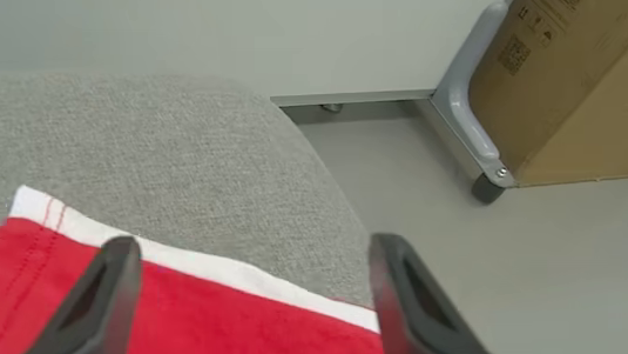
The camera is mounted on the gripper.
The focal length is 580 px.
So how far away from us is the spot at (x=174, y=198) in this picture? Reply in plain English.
Maybe 26.1 cm.

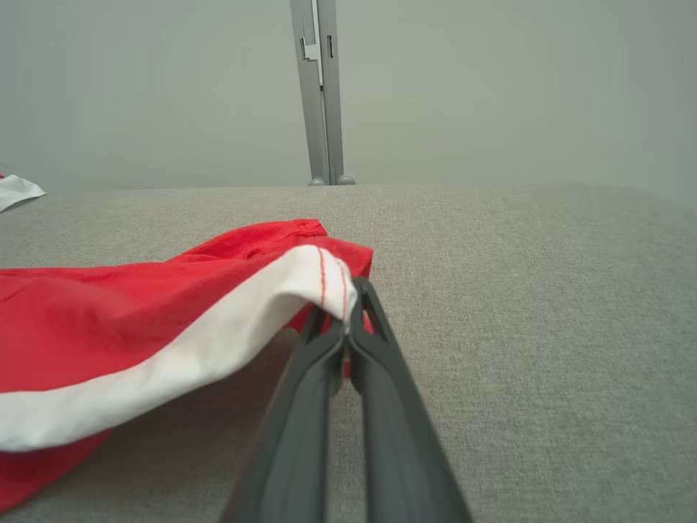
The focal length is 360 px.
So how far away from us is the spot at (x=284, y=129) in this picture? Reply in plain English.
Maybe 69.6 cm.

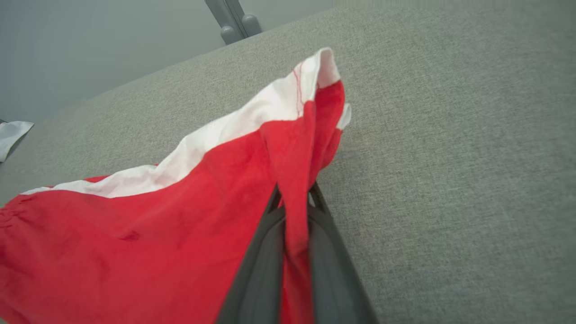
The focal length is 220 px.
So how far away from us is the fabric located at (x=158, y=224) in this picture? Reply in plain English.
Maybe 16.4 cm.

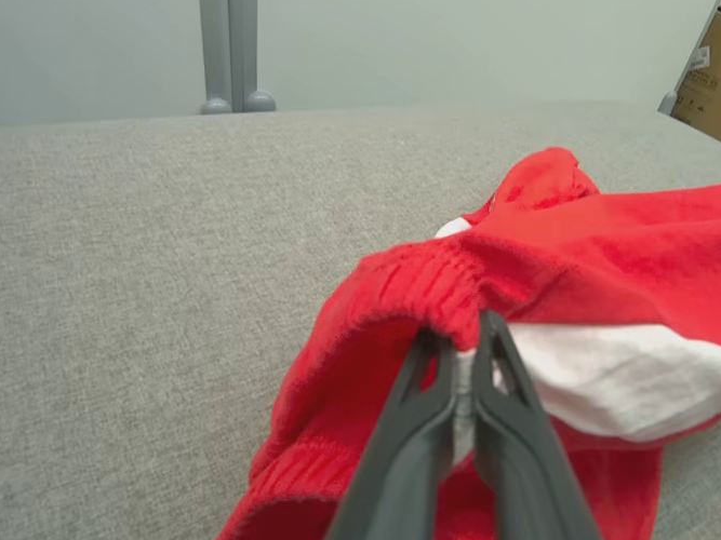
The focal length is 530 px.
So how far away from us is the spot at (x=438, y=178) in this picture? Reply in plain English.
Maybe 37.2 cm.

